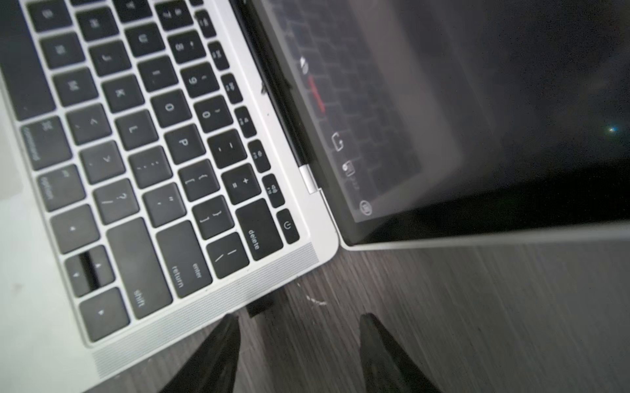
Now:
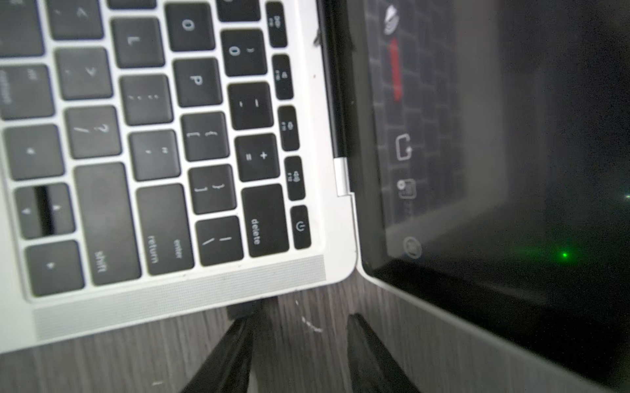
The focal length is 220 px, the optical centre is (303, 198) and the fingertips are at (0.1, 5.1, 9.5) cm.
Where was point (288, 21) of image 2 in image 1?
[240, 84]
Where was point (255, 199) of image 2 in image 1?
[247, 215]
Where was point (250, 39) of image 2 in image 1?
[216, 103]
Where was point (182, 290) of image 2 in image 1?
[208, 303]
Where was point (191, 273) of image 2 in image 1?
[211, 287]
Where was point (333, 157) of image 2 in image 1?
[298, 166]
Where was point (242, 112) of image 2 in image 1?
[222, 154]
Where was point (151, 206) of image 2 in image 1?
[170, 243]
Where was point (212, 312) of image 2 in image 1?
[238, 314]
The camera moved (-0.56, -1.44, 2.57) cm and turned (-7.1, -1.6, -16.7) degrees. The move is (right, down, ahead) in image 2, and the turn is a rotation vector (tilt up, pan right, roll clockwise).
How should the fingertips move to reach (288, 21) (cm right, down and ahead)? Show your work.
Match in image 1: (240, 84)
Lens distortion: small, but non-square pixels can throw off triangulation
Depth by eye ~ 8.7 cm
Right of the camera ~ -0.6 cm
Down from the camera ~ -6.5 cm
From the fingertips = (right, down, depth) - fingertips = (-0.6, -6.5, 8.7) - (0.1, 5.1, 9.5) = (-0.7, -11.6, -0.8) cm
Between the fingers? no
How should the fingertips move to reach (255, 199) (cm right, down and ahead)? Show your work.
Match in image 1: (247, 215)
Lens distortion: small
With the camera's turn undone = (247, 215) rotated by (7.1, 1.6, 16.7) degrees = (255, 172)
Disparity in y = 172 - 199 = -27 px
Pixels from centre = 172 - 198 = -26 px
Depth = (focal length * move down - pixels from centre * move ahead) / disparity = (220 * (-1.44) - (-26) * 2.57) / (-27) = (-316.8 - (-66.82)) / (-27) = -249.98 / (-27) = 9.3 cm
Right of the camera = (x - centre x) * depth / focal length = (255 - 303) * 9.3 / 220 = -2.0 cm
Down from the camera = (y - centre y) * depth / focal length = (199 - 198) * 9.3 / 220 = 0.0 cm
From the fingertips = (right, down, depth) - fingertips = (-2.0, 0.0, 9.3) - (0.1, 5.1, 9.5) = (-2.1, -5.1, -0.2) cm
Between the fingers? no
